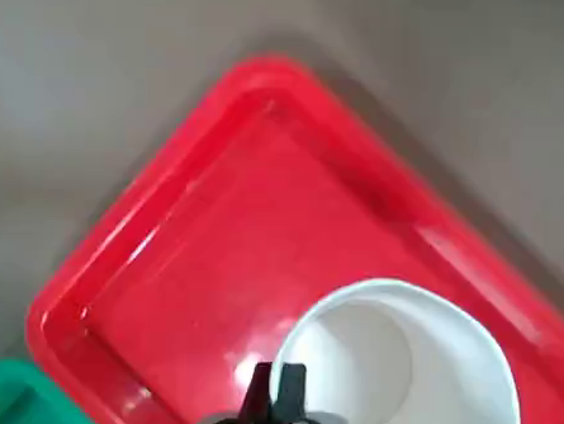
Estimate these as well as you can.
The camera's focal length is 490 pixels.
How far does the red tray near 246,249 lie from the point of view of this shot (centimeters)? 32.8
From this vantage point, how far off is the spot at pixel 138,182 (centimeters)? 30.2
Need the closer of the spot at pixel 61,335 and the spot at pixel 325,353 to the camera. spot at pixel 325,353
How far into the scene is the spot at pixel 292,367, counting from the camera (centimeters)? 14.6
